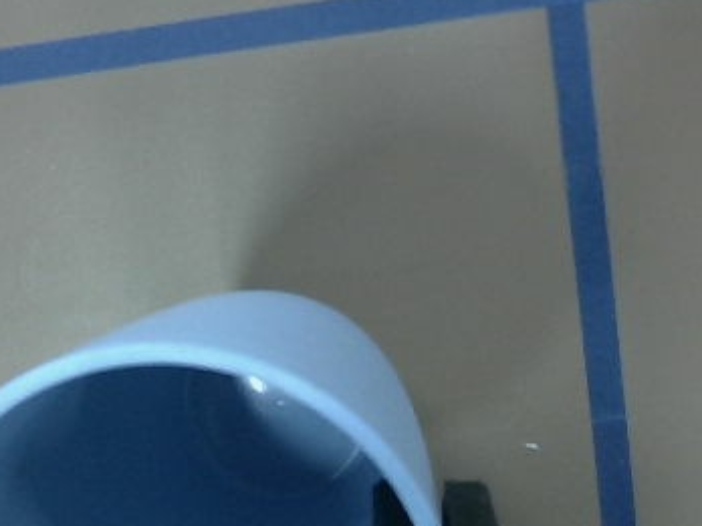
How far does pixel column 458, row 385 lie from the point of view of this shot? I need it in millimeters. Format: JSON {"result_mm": 262}
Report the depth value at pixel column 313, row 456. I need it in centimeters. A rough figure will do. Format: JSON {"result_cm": 25}
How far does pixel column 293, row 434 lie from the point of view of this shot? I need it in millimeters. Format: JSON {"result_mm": 250}
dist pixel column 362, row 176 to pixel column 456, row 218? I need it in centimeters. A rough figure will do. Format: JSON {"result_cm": 3}
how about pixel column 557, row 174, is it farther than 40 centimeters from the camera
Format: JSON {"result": false}
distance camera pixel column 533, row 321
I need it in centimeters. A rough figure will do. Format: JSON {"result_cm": 26}
